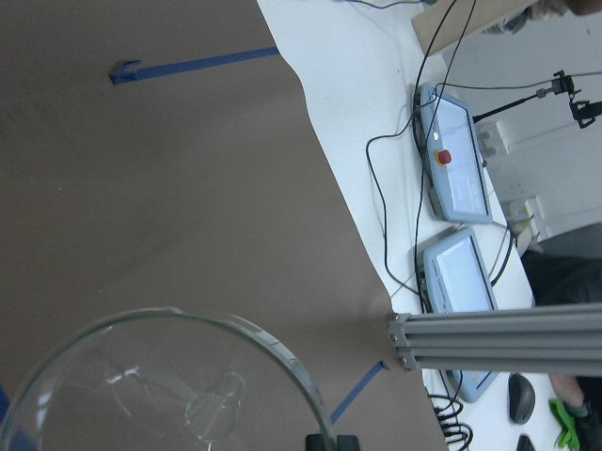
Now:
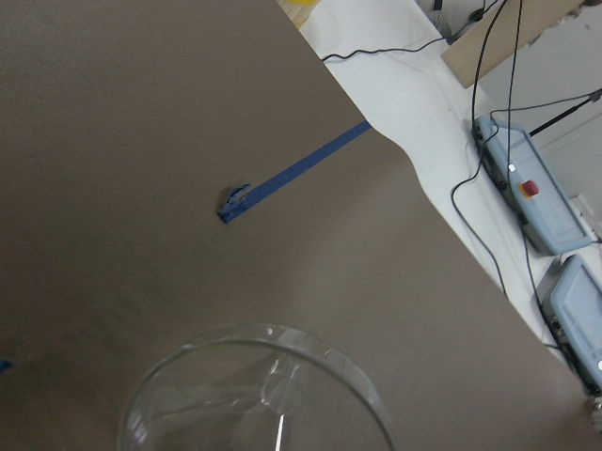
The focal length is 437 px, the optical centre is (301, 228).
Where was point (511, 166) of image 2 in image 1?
[435, 134]
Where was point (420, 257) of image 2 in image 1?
[282, 164]
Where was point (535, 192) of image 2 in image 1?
[447, 161]
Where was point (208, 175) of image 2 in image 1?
[109, 45]
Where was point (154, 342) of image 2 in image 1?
[30, 142]
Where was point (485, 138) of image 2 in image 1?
[421, 104]
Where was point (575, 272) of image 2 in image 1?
[460, 239]
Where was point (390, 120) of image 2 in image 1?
[332, 64]
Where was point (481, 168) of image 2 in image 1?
[408, 129]
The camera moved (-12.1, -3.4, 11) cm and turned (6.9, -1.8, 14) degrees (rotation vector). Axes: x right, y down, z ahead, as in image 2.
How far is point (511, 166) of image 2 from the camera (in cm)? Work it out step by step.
Same point in image 1: (435, 134)
Lens distortion: small
Without the rotation = (435, 134) rotated by (-6.9, 1.8, -14) degrees = (427, 156)
Shift in x = 427 − 511 = -84 px
Pixels from centre = 427 − 301 = 126 px
Depth = (focal length × move right − pixels from centre × move ahead) / shift = (437 × (-12.1) − 126 × 11) / (-84) = (-5287.7 − 1386) / (-84) = -6673.7 / (-84) = 79.4 cm
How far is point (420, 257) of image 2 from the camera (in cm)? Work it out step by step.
Same point in image 1: (282, 164)
Lens distortion: small
Without the rotation = (282, 164) rotated by (-6.9, 1.8, -14) degrees = (287, 221)
Shift in x = 287 − 420 = -133 px
Pixels from centre = 287 − 301 = -14 px
Depth = (focal length × move right − pixels from centre × move ahead) / shift = (437 × (-12.1) − (-14) × 11) / (-133) = (-5287.7 − (-154)) / (-133) = -5133.7 / (-133) = 38.6 cm
